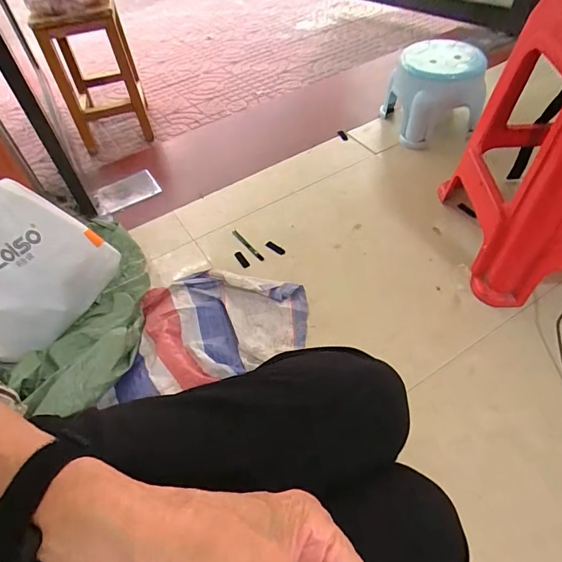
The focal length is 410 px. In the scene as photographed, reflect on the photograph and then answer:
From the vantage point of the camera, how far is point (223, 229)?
1044 mm

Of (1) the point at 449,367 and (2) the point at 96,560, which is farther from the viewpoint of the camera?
(1) the point at 449,367

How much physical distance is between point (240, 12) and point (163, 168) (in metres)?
1.37

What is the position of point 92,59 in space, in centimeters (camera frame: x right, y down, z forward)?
(-76.4, -89.5, 167.0)

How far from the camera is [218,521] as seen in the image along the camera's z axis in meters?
0.18

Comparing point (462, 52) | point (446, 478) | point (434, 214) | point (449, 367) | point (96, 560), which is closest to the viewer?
point (96, 560)

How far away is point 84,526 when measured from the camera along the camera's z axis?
0.19 metres

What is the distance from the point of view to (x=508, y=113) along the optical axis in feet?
3.07

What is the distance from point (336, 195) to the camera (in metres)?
1.12

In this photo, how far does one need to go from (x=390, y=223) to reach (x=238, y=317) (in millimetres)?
452

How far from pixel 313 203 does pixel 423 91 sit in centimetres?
49.9

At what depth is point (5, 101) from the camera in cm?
132.4

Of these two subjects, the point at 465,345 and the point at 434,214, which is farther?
the point at 434,214

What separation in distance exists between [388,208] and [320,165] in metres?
0.26

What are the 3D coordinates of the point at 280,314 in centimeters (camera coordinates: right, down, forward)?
(-0.1, 7.0, 87.2)

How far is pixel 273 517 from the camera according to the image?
0.633 ft

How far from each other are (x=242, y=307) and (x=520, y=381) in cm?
55.1

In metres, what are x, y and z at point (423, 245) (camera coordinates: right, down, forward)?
(0.337, -0.083, 0.973)

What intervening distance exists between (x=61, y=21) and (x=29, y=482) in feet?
3.81

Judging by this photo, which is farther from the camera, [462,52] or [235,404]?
[462,52]

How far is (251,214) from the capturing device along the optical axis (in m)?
1.07

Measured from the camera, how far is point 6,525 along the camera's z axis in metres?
0.20

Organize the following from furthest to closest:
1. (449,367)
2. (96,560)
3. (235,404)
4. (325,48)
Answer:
(325,48) → (449,367) → (235,404) → (96,560)
